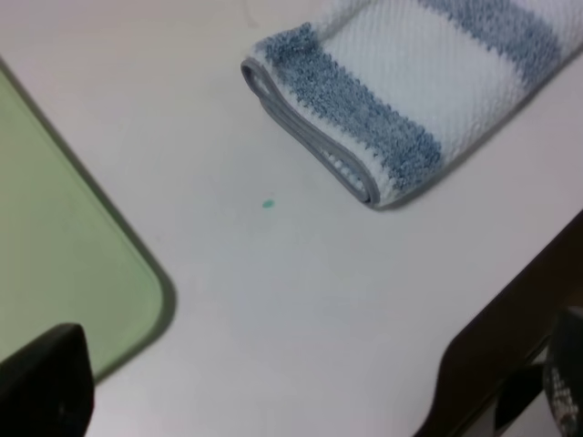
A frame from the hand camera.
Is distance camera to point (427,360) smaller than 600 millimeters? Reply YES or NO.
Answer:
YES
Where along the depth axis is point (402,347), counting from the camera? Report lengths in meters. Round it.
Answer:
Its depth is about 0.38 meters.
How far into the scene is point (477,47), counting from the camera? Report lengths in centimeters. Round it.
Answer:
42 centimeters or so.
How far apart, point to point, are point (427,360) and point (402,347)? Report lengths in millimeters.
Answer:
Somewhere around 18 millimeters.
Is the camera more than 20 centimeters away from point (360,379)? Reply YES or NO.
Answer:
YES
